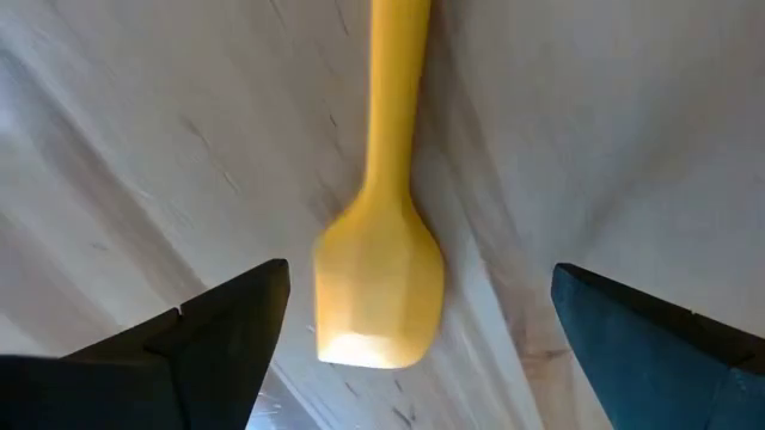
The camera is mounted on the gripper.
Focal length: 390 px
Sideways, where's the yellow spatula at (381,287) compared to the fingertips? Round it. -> Left by 1 cm
